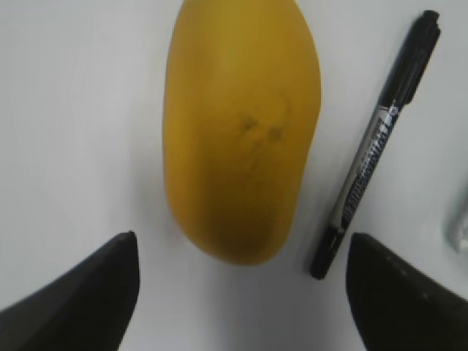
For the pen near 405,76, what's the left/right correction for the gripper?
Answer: right 3.1 in
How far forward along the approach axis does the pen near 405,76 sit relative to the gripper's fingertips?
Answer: approx. 2.9 in
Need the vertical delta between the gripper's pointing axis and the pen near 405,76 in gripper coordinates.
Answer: up 1.9 in
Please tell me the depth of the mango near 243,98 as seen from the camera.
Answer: approx. 4.9 in
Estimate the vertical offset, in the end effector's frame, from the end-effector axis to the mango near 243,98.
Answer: up 1.9 in
